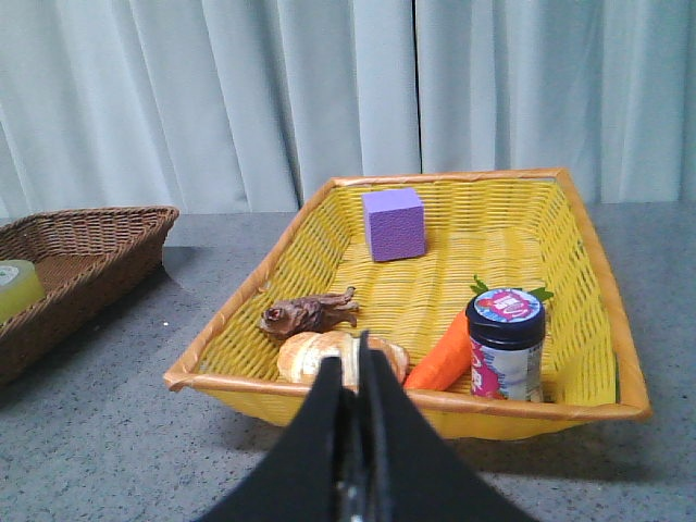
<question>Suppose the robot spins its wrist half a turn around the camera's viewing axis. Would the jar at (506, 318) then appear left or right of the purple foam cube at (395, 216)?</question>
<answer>left</answer>
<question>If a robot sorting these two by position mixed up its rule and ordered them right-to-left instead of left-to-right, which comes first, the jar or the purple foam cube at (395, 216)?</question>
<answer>the jar</answer>
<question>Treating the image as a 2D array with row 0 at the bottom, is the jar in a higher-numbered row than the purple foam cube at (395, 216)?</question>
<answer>no</answer>
